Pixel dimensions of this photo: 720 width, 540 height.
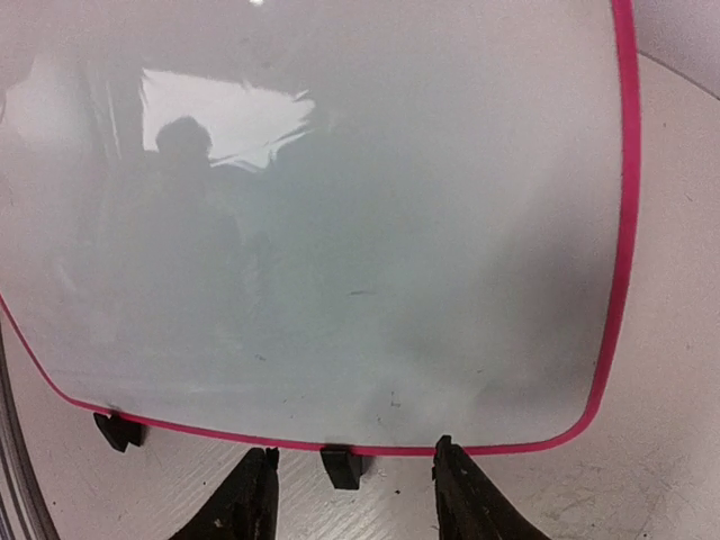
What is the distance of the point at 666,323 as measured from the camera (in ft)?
0.595

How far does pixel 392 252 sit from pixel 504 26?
7.3 cm

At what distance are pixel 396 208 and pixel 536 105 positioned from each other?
0.050 metres

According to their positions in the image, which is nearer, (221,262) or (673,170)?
(221,262)

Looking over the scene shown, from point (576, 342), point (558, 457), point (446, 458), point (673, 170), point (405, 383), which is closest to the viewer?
point (446, 458)

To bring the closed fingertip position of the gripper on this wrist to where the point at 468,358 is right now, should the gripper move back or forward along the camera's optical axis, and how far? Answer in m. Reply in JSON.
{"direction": "forward", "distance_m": 0.040}

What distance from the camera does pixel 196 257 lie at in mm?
129

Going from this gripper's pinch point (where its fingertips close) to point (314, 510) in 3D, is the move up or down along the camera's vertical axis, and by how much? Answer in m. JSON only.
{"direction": "down", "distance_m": 0.081}

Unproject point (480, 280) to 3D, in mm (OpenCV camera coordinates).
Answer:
(41, 3, 118)

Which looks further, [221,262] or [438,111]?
[221,262]

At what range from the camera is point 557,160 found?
95mm

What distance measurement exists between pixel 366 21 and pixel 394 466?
0.652 ft

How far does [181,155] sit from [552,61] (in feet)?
0.369

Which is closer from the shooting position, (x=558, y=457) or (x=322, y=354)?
(x=322, y=354)

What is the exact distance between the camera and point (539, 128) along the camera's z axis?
0.092 m

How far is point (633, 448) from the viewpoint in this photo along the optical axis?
158 mm

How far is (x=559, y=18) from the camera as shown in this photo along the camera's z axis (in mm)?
74

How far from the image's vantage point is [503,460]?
0.177 metres

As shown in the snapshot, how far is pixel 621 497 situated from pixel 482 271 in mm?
164

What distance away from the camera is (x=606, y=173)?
0.092 metres

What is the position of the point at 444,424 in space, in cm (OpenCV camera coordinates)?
(4.0, 6.5, 15.4)

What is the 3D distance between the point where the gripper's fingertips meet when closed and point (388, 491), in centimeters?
11.3

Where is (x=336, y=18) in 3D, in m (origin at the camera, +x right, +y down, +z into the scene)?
(-0.004, -0.066, 0.086)

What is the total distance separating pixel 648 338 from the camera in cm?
18.2

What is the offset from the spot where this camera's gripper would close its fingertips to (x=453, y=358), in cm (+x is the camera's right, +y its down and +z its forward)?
(3.5, -2.0, 4.1)

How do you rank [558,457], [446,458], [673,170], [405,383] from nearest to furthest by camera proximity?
[446,458]
[405,383]
[558,457]
[673,170]

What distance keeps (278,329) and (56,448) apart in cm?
27.7
